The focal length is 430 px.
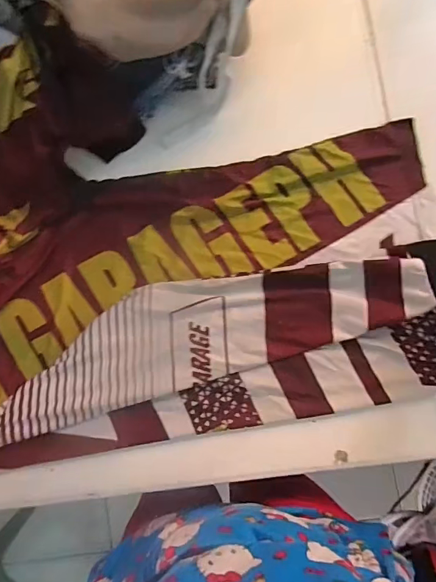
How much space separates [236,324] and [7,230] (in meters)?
0.31

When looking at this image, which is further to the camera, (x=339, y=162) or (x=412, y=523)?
(x=412, y=523)

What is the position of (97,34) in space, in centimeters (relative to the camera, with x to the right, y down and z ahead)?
(-12.8, -27.3, 45.0)

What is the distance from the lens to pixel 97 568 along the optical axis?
1.699 feet

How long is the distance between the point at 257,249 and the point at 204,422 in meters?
0.22

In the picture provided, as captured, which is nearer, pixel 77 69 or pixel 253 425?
pixel 77 69

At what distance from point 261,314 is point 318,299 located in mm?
70

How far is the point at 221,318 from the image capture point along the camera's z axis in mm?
529

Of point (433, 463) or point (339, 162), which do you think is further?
point (433, 463)

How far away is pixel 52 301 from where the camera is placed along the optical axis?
0.54 m

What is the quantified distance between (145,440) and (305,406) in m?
0.20

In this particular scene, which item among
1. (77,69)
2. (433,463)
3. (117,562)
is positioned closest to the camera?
(77,69)

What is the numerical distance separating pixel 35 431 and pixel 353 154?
0.52 metres

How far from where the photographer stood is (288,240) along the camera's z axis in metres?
0.55

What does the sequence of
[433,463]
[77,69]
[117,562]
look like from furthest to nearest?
[433,463] > [117,562] > [77,69]

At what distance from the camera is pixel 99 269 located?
21.27 inches

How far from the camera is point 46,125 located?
0.49m

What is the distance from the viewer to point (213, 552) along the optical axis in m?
0.35

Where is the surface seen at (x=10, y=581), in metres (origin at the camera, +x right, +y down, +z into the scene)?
(-0.403, 0.565, 0.796)

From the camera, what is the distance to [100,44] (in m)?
0.46

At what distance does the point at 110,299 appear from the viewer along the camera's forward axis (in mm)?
542

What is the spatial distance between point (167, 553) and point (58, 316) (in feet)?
0.98

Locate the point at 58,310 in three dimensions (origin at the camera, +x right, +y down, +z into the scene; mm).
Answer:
(-206, 25, 535)
